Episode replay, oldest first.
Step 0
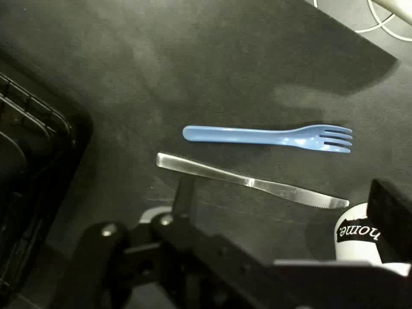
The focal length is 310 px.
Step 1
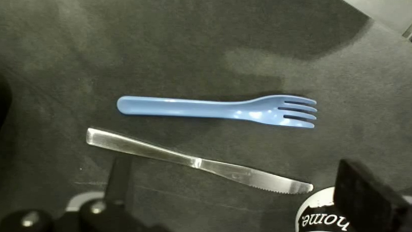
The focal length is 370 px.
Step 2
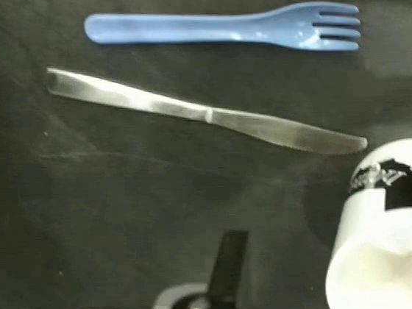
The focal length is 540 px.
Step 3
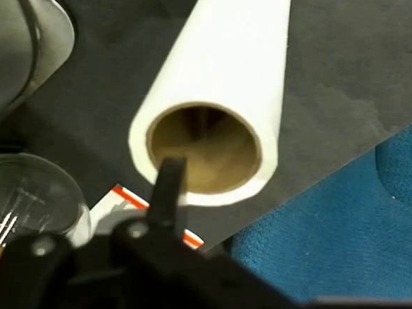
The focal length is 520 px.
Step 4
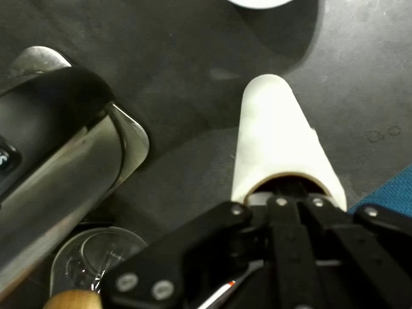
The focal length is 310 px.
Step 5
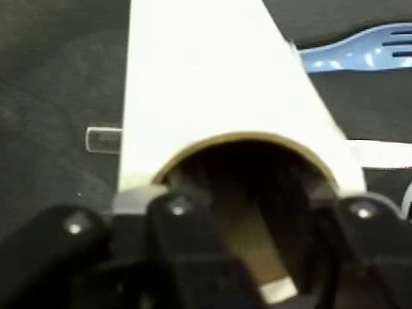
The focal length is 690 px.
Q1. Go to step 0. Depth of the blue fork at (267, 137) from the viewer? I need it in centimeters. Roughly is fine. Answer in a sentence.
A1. In camera coordinates, the blue fork at (267, 137) has a depth of 32 centimeters.

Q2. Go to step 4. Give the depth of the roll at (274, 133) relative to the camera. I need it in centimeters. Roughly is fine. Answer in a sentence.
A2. The picture puts the roll at (274, 133) at a depth of 16 centimeters.

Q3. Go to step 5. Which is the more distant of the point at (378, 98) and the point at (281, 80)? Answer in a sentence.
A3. From the camera's viewpoint, the farther of the point at (378, 98) and the point at (281, 80) is the point at (378, 98).

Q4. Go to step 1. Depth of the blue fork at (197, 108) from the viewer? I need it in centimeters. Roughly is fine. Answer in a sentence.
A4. Measured from the camera, the blue fork at (197, 108) is 33 centimeters away.

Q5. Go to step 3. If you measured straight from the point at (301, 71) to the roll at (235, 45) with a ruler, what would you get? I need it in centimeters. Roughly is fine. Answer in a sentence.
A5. The estimated distance from the roll at (235, 45) to the point at (301, 71) is 20 centimeters.

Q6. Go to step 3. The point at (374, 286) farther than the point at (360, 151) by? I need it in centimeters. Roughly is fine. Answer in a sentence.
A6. The front-to-back separation from the point at (360, 151) back to the point at (374, 286) is 62 centimeters.

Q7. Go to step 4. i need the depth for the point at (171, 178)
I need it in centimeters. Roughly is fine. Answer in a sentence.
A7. The z-distance from the camera to the point at (171, 178) is 39 centimeters.

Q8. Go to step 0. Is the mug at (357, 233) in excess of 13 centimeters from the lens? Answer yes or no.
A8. Yes

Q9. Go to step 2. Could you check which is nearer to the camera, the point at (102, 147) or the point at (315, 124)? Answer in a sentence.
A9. The point at (102, 147) and the point at (315, 124) differ in depth, and the closer of them is the point at (315, 124).

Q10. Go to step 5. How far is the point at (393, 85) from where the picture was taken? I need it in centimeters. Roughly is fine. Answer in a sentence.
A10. Relative to the camera, the point at (393, 85) sits at a depth of 42 centimeters.

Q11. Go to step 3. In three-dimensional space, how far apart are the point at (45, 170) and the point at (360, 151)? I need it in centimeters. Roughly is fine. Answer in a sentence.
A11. As the crow flies, the point at (45, 170) to the point at (360, 151) is 27 centimeters.

